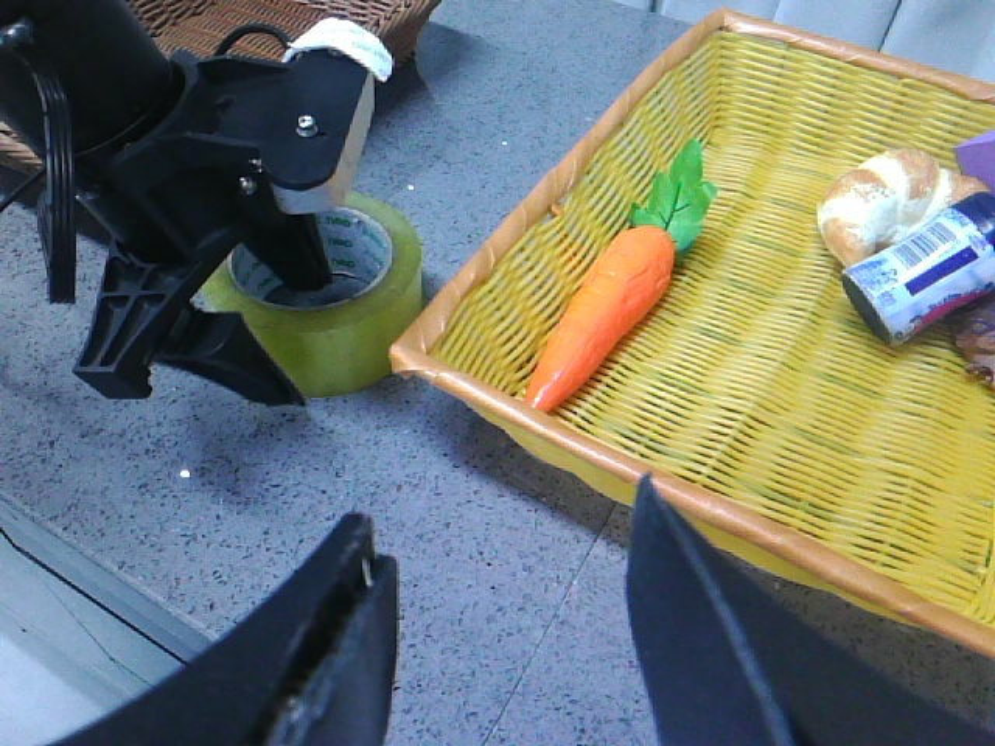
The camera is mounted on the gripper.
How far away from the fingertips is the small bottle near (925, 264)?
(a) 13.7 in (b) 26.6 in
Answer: (a)
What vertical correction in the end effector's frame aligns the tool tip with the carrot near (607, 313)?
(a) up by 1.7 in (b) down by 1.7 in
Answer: (b)
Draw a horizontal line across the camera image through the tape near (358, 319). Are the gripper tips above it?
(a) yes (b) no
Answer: (b)
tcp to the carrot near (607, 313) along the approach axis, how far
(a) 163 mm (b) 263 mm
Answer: (b)
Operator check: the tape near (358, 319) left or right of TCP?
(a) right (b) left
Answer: (b)
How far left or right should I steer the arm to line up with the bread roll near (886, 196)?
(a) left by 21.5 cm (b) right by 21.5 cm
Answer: (b)
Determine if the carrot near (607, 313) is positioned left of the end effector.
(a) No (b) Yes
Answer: (a)
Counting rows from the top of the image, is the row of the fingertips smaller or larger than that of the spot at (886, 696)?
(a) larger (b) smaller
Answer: (b)
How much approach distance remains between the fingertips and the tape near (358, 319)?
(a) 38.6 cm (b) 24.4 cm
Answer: (b)
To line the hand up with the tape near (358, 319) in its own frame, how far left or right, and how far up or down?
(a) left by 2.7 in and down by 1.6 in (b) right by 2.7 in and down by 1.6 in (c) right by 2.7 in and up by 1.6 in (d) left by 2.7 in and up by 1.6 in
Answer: (a)
